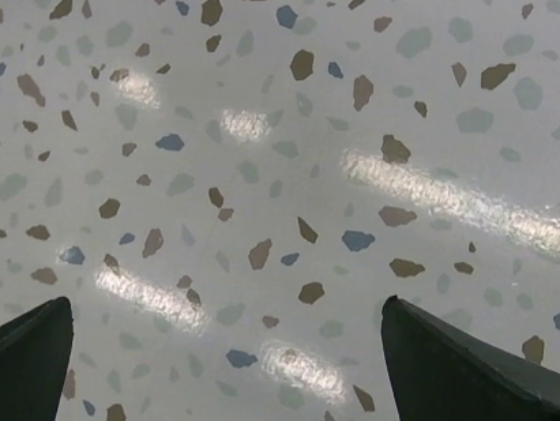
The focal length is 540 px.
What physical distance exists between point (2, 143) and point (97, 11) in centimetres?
11.5

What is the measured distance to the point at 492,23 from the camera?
321 millimetres

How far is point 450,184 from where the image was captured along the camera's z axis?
0.318 metres

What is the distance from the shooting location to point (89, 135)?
360 mm

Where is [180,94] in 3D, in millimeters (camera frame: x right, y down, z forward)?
(-65, -75, 350)

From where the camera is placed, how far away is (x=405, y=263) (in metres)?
0.318

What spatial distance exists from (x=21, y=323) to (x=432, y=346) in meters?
0.091

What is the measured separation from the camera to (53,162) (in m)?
0.363

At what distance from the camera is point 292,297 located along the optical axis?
1.074ft

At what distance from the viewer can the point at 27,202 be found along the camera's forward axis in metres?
0.364

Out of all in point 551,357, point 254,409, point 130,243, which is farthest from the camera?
point 130,243

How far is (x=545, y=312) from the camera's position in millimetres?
303

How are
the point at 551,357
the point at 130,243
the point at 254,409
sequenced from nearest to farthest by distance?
the point at 551,357
the point at 254,409
the point at 130,243

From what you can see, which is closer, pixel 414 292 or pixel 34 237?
pixel 414 292

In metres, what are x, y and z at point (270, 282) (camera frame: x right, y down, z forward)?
(-0.006, 0.045, 0.331)

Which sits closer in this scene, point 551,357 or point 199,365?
point 551,357

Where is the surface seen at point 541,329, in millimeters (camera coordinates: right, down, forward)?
(143, 66, 303)

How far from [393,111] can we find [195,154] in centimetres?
12.4

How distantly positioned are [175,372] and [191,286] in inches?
2.24

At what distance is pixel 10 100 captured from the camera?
14.68 inches

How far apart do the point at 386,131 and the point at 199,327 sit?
0.544 feet

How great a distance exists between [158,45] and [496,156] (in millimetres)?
220

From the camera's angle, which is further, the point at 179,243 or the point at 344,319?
the point at 179,243
